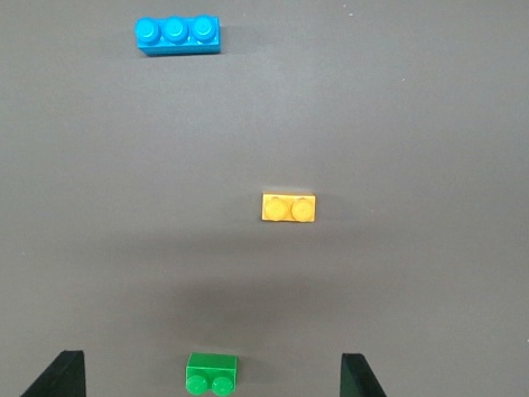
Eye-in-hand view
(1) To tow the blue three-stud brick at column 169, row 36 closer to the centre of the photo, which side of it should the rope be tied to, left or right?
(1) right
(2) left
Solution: 1
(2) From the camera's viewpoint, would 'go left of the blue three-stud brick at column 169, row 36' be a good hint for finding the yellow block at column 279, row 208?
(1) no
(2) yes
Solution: 1
